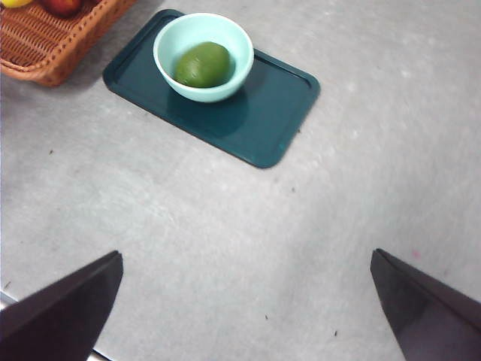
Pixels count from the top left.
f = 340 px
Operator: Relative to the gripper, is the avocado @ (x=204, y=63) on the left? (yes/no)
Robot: Yes.
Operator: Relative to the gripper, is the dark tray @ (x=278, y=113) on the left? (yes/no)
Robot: No.
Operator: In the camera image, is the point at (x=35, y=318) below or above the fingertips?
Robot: Below.
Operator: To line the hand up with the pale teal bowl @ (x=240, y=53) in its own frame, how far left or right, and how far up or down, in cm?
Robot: Left by 0.7 cm, up by 6.6 cm.
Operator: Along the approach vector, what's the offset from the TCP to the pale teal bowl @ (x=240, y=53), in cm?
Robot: 36.3 cm.
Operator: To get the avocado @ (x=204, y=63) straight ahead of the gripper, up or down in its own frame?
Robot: Up.
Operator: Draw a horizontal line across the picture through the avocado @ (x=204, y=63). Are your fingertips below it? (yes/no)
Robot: Yes.
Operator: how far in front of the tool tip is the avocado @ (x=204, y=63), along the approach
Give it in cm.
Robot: 32.9 cm.
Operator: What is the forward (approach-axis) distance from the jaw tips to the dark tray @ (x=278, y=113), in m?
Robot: 0.355 m.
